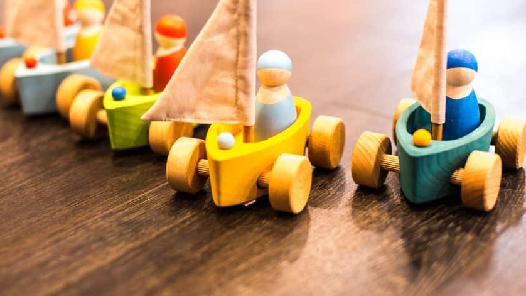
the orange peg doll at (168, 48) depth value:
68.3 cm
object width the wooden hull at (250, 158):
4.0 cm
